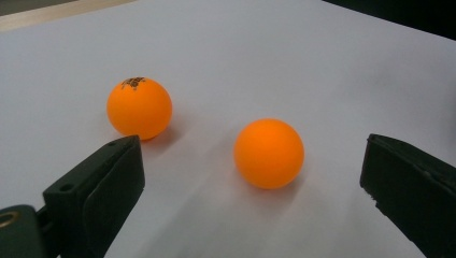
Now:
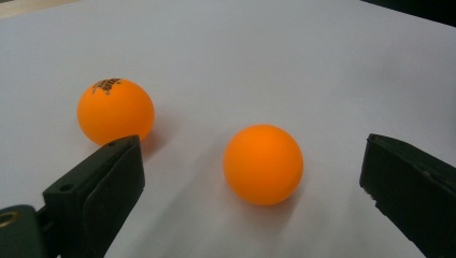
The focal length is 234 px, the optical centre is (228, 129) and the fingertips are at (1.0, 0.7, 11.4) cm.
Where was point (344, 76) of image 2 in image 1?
[344, 81]
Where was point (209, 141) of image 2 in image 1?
[220, 135]
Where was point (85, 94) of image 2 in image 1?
[115, 89]
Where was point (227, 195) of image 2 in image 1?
[236, 183]
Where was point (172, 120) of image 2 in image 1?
[188, 115]
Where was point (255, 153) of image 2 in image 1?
[262, 142]
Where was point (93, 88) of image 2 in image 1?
[122, 84]
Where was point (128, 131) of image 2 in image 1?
[148, 125]
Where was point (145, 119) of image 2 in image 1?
[164, 114]
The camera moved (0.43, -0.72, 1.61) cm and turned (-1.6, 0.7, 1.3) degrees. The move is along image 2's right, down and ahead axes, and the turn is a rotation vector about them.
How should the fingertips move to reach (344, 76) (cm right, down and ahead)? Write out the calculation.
In image 1: (344, 81)
Lens distortion: small
With the camera's turn undone = (344, 81) rotated by (1.6, -0.7, -1.3) degrees = (340, 72)
Disparity in x = 340 − 344 = -4 px, too small to triangulate
Estimated depth ≈ 21.1 cm
Right of the camera = (x − centre x) × depth ÷ focal length = (344 − 228) × 21.1 ÷ 234 = 10.5 cm
Down from the camera = (y − centre y) × depth ÷ focal length = (76 − 129) × 21.1 ÷ 234 = -4.8 cm
From the fingertips = (right, down, depth) − fingertips = (10.5, -4.8, 21.1) − (1.0, 0.7, 11.4) = (9.5, -5.5, 9.7) cm
Would the fingertips close on that exact spot? no
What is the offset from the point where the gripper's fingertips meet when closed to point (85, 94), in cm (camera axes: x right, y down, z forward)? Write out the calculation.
In image 1: (115, 89)
Lens distortion: small
With the camera's turn undone = (115, 89) rotated by (1.6, -0.7, -1.3) degrees = (110, 85)
Disparity in x = 110 − 85 = 25 px
Pixels from centre = 110 − 228 = -118 px
Depth = (focal length × move right − pixels from centre × move ahead) ÷ disparity = (234 × 0.43 − (-118) × 1.61) ÷ 25 = (100.62 − (-189.98)) ÷ 25 = 290.6 ÷ 25 = 11.6 cm
Right of the camera = (x − centre x) × depth ÷ focal length = (85 − 228) × 11.6 ÷ 234 = -7.1 cm
Down from the camera = (y − centre y) × depth ÷ focal length = (94 − 129) × 11.6 ÷ 234 = -1.7 cm
From the fingertips = (right, down, depth) − fingertips = (-7.1, -1.7, 11.6) − (1.0, 0.7, 11.4) = (-8.1, -2.4, 0.2) cm
Would the fingertips close on that exact spot? no
